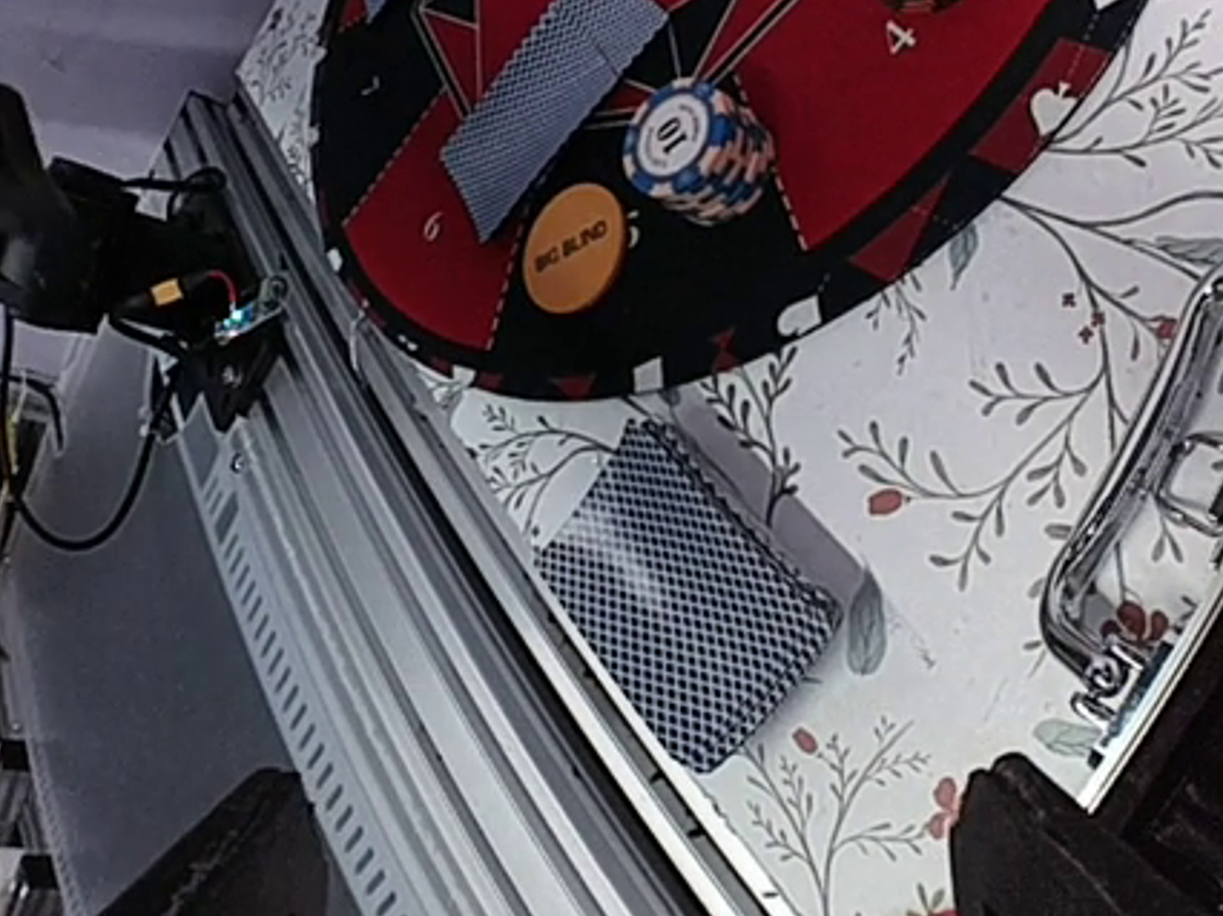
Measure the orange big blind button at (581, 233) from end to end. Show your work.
Actual size ≈ 4.8 cm
Opposite edges: (548, 312), (601, 188)
Size in pixels = √((601 - 548)² + (312 - 188)²) = 135 px
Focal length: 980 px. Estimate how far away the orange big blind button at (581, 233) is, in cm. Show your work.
Depth = focal length · actual size / size in pixels = 980 · 4.8 / 135 = 34.8 cm
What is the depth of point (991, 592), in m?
0.227
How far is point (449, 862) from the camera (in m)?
0.318
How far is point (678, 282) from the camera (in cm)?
31.7
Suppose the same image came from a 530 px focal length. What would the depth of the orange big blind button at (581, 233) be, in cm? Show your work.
Depth = focal length · actual size / size in pixels = 530 · 4.8 / 135 = 18.8 cm
